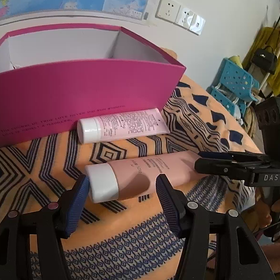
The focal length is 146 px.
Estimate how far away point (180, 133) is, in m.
0.25
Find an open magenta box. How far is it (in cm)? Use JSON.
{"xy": [75, 91], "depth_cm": 14.9}
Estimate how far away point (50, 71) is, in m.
0.12
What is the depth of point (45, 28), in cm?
21.7
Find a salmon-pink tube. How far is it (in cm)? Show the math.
Pixel: (146, 169)
Edges: (142, 157), (149, 194)
Size in the image = sqrt((149 - 142)^2 + (194 - 157)^2) = 38 px
Real size: about 3.9 cm
Depth = focal length * real size / size in the image = 146 * 3.9 / 38 = 15.0 cm
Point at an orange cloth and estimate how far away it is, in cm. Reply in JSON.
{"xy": [4, 162], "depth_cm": 13.8}
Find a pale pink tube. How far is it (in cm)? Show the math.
Pixel: (129, 125)
Edges: (121, 113), (124, 139)
Size in the image = sqrt((124 - 121)^2 + (139 - 113)^2) = 26 px
Real size: about 3.7 cm
Depth = focal length * real size / size in the image = 146 * 3.7 / 26 = 20.8 cm
